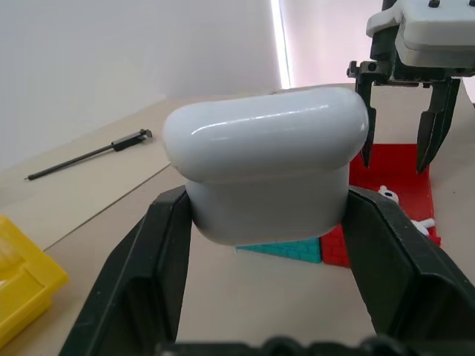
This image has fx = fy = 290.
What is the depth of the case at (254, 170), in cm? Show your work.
Actual size ≈ 4.2 cm
Endpoints: (187, 179), (353, 157)
Size in pixels = √((353 − 187)² + (179 − 157)²) = 167 px
Depth = focal length × actual size / size in pixels = 290 × 4.2 / 167 = 7.3 cm
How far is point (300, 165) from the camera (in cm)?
7.1
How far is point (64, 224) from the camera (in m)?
0.32
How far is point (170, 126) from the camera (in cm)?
7.3
